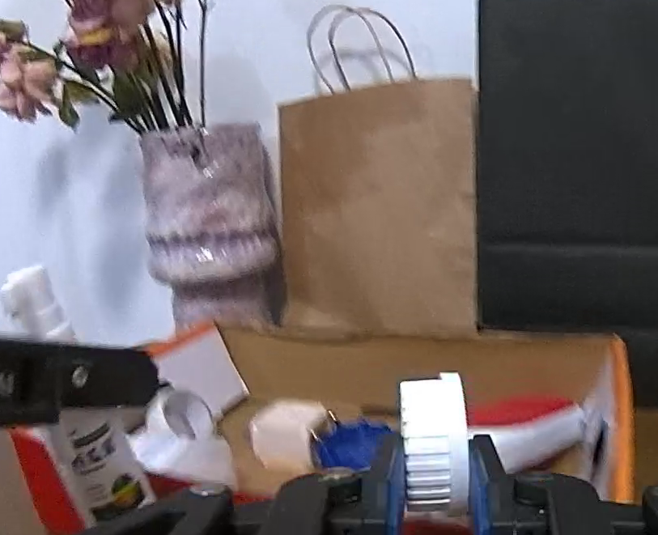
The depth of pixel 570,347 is thirty-eight centimetres.
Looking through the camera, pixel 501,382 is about forty-one centimetres away.
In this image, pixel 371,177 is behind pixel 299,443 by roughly sixteen centimetres.
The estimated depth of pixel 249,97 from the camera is sixty-four centimetres.
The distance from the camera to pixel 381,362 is forty-four centimetres.
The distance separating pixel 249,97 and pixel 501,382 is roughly forty-one centimetres.
